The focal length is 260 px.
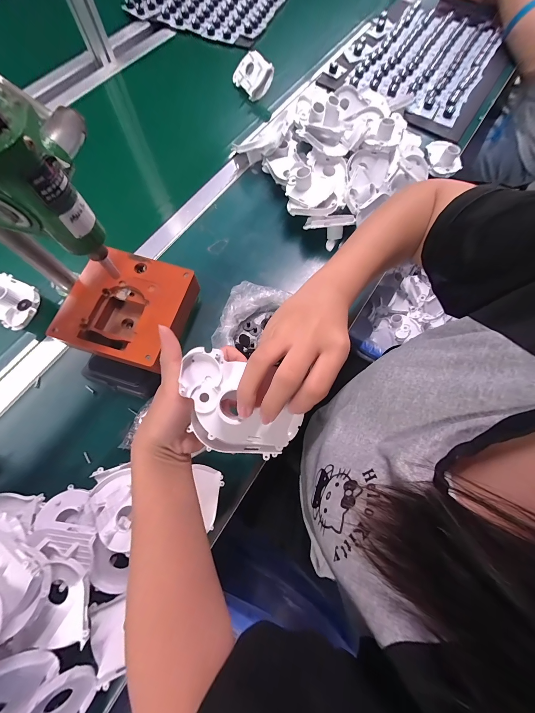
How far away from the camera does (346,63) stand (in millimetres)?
607

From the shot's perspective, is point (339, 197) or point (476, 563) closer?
point (476, 563)

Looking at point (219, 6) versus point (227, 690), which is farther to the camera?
point (219, 6)

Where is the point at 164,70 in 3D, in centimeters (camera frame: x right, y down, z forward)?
(-26.6, -73.6, 66.5)

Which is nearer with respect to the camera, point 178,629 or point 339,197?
point 178,629

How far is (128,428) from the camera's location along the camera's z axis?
1.212 feet

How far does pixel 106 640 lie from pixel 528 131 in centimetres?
139.0

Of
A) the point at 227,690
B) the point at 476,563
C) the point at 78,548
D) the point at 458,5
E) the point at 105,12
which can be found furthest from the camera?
the point at 105,12

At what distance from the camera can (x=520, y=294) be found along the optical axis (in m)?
0.207

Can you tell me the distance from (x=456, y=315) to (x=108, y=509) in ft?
1.464

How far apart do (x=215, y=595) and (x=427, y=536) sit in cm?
18.0

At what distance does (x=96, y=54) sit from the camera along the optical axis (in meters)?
0.590

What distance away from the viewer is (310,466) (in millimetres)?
352

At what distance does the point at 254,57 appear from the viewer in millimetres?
549

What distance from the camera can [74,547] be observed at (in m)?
0.284

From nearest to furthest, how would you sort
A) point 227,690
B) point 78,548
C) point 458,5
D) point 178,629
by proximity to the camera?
point 227,690, point 178,629, point 78,548, point 458,5

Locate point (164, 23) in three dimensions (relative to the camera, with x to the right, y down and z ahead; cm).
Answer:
(-25.9, -83.5, 64.8)

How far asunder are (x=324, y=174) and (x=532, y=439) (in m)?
0.495

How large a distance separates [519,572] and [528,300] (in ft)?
0.606

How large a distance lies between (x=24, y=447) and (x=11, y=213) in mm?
334

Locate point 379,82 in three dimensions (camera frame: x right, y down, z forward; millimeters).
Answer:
(256, -627, 591)

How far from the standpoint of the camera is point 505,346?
0.677 feet

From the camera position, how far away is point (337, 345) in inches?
7.39
